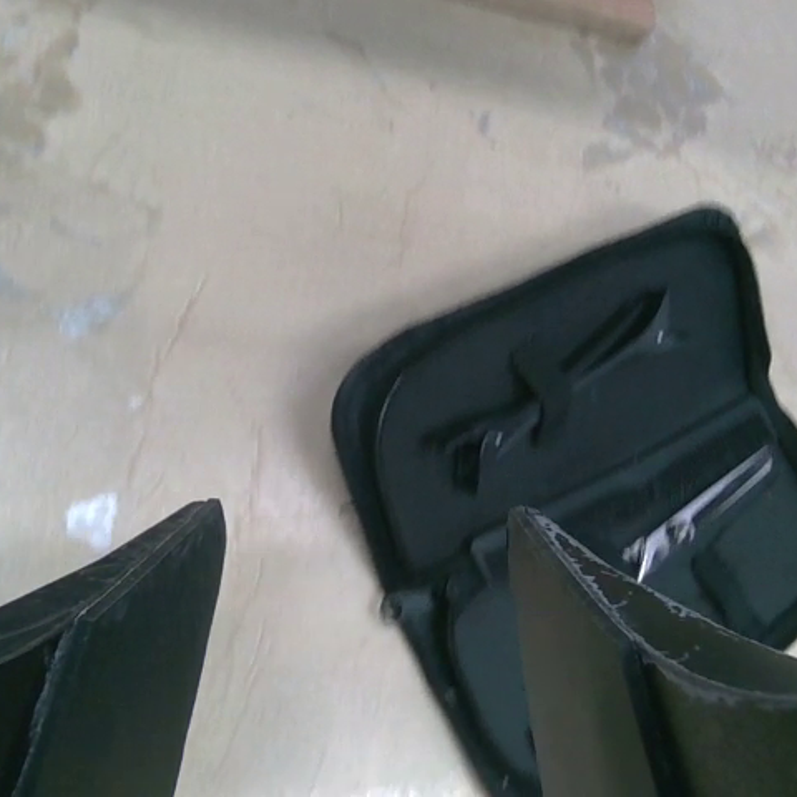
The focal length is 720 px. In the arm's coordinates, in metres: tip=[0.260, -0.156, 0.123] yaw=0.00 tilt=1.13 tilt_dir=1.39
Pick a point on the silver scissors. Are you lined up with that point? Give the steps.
Silver scissors: at (676, 532)
Where the gripper would land if lowered vertically: (260, 550)
Error right in the image ≈ 0.176 m
Error up in the image ≈ 0.010 m
Image right, in the arm's axes = (cos(yaw), sin(yaw)) = (cos(0.00), sin(0.00)) = (1.000, 0.000)
Image up, in the arm's axes = (-sin(yaw), cos(yaw)) = (0.000, 1.000)
Move = error right × image right + error up × image up = 0.176 × (1.000, 0.000) + 0.010 × (0.000, 1.000) = (0.176, 0.010) m
Target = tip + move = (0.260, -0.156) + (0.176, 0.010) = (0.436, -0.146) m
Distance to move = √(0.176² + 0.010²) = 0.176 m
Lined up (within 0.02 m)? 0.176 ≥ 0.02, so no
